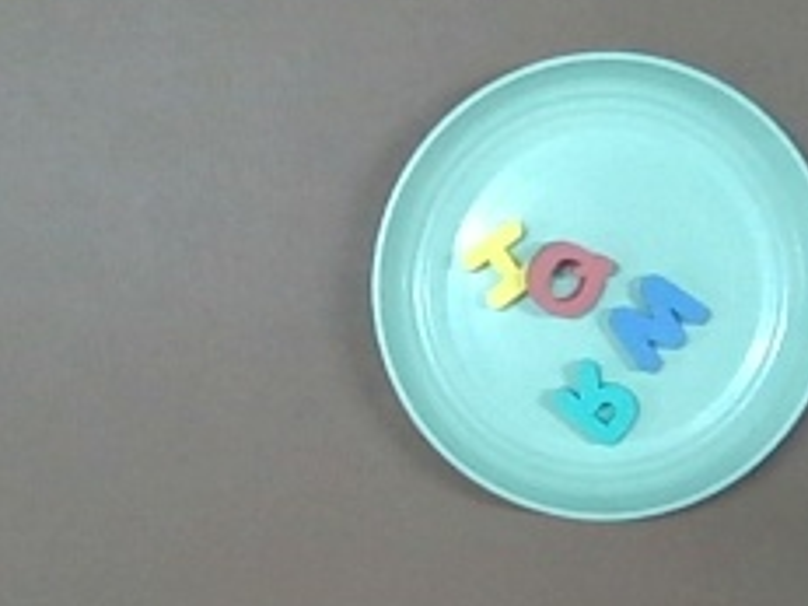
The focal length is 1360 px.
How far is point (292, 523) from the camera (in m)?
0.621
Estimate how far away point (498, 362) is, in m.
0.606
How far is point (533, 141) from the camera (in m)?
0.597
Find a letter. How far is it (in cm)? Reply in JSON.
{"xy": [645, 327], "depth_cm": 59.7}
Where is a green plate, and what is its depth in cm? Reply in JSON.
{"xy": [624, 394], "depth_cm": 60.3}
